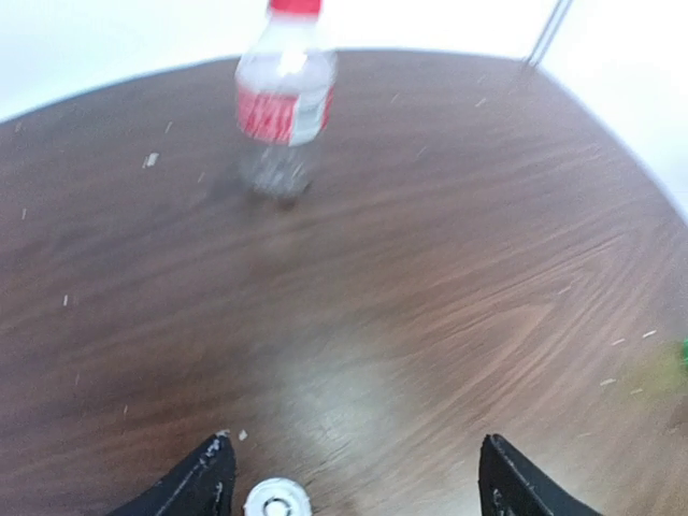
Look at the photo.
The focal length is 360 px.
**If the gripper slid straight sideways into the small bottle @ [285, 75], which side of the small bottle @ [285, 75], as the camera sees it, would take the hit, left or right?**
right

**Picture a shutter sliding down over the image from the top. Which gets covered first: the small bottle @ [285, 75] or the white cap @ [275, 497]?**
the small bottle

